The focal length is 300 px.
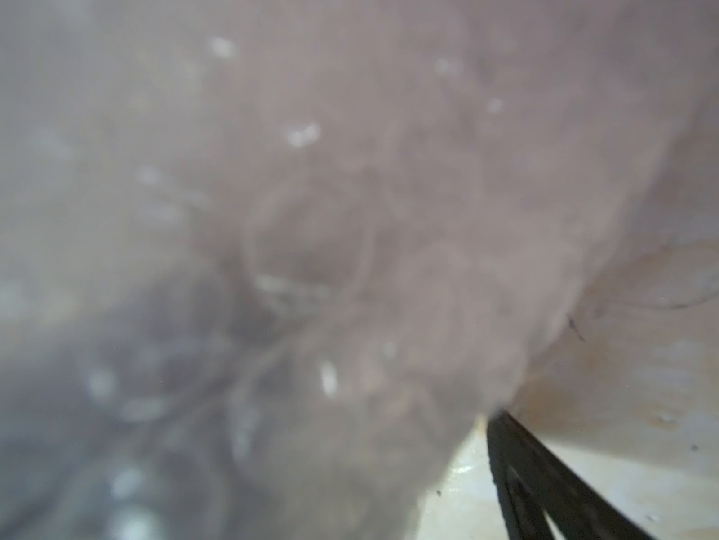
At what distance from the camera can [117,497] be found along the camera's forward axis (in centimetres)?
9.5

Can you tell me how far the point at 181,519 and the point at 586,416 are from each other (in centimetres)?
11.7

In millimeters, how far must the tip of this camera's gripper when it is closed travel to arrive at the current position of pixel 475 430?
42

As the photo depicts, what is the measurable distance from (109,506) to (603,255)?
15.9cm

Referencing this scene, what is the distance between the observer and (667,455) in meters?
0.092

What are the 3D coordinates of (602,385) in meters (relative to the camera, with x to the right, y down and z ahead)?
(0.068, 0.030, 0.087)

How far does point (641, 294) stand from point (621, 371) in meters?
0.022

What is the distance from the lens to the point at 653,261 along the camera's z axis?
0.073m

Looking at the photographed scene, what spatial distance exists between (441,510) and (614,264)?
0.340 ft

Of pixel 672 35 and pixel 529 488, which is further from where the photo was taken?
pixel 529 488

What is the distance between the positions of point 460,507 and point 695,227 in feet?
0.364

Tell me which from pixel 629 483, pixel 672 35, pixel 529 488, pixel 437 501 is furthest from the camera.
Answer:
pixel 437 501

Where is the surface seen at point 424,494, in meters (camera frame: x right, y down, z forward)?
(0.024, 0.079, 0.118)

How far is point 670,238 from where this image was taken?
0.231 ft

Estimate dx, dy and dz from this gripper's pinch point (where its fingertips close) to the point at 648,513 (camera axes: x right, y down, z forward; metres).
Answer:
(0.094, 0.024, 0.005)

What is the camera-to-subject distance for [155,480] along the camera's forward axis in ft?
0.229

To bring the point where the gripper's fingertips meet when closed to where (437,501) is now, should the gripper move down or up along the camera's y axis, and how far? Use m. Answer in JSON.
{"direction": "down", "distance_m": 0.034}

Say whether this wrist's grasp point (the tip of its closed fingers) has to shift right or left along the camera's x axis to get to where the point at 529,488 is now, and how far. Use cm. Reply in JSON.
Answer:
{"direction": "right", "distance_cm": 4.5}

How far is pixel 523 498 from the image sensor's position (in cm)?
8.4

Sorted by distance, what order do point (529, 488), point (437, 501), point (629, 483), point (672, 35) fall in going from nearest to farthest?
1. point (672, 35)
2. point (529, 488)
3. point (629, 483)
4. point (437, 501)

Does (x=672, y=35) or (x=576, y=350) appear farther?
(x=576, y=350)

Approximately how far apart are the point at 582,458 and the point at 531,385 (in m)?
0.030

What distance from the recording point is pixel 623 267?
7.5cm

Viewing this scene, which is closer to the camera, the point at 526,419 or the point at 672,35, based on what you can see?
the point at 672,35

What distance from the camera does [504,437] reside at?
3.48 inches

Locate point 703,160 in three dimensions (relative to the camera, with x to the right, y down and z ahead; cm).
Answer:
(7.1, -2.1, 6.4)

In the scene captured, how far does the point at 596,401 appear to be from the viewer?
0.090 metres
